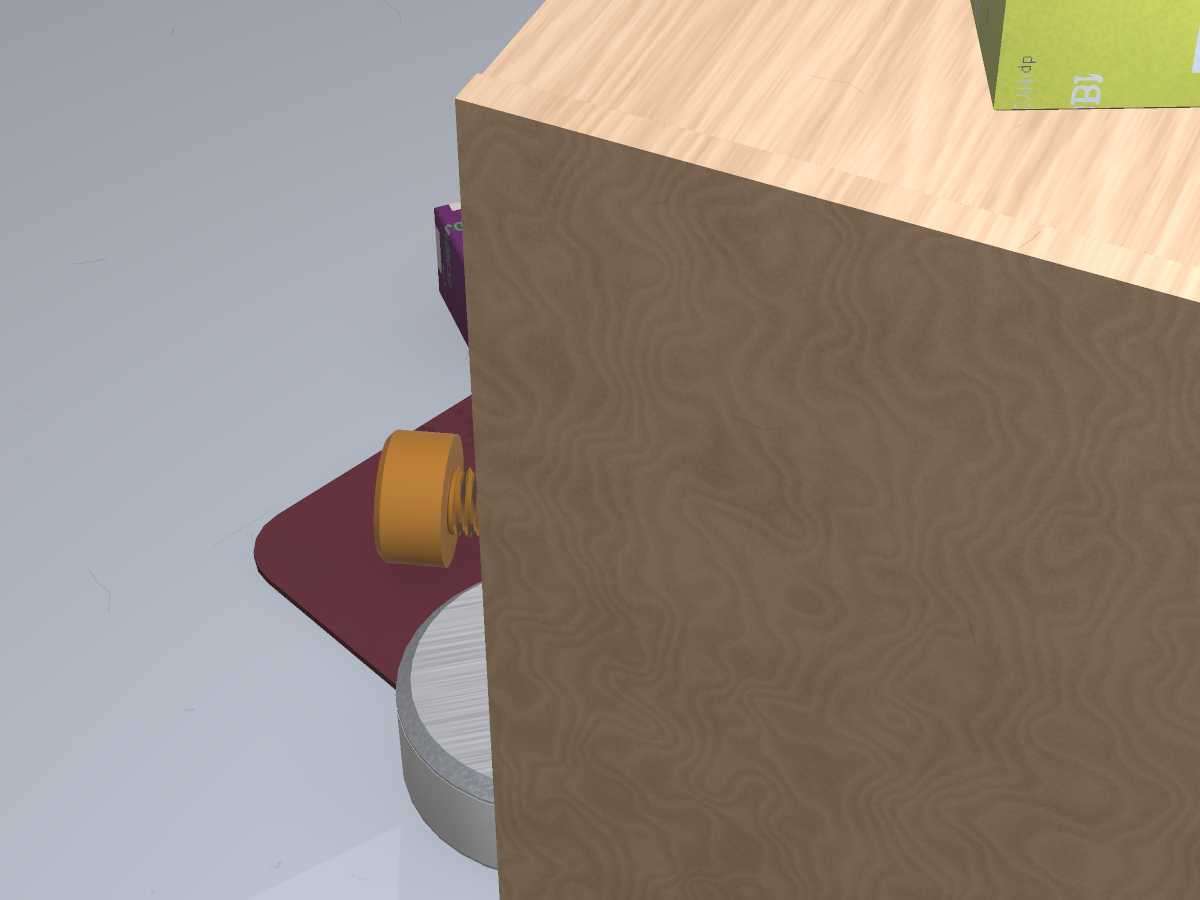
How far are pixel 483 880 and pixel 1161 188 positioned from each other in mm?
341

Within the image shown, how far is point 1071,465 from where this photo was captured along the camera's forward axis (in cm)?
38.7

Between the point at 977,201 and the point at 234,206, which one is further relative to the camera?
the point at 234,206

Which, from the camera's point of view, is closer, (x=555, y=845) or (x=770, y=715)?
(x=770, y=715)

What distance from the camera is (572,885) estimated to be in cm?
51.6

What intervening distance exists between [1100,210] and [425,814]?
1.116 ft

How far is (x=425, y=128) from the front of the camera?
2.959 ft

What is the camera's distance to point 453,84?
92.1cm

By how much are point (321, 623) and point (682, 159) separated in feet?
1.207

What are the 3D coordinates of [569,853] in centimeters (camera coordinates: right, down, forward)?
(-0.6, 7.9, 50.9)

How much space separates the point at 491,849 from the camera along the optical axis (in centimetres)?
65.4

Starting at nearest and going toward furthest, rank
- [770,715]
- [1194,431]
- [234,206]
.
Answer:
[1194,431] → [770,715] → [234,206]

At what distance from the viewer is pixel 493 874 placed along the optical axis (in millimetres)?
666

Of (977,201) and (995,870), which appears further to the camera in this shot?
(995,870)

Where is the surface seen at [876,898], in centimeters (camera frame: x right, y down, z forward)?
(5.1, 8.2, 47.5)

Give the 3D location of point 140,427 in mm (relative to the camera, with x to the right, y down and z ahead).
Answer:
(-140, -7, 791)

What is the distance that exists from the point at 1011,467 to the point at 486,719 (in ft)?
0.934

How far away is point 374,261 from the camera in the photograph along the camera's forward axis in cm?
84.9

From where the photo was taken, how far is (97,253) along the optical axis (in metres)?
0.853

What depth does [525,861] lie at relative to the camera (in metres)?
0.517

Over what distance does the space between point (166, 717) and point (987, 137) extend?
38.3 centimetres

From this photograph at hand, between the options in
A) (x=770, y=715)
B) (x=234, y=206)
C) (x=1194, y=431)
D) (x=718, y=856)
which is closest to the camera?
(x=1194, y=431)

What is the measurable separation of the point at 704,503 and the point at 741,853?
0.088m
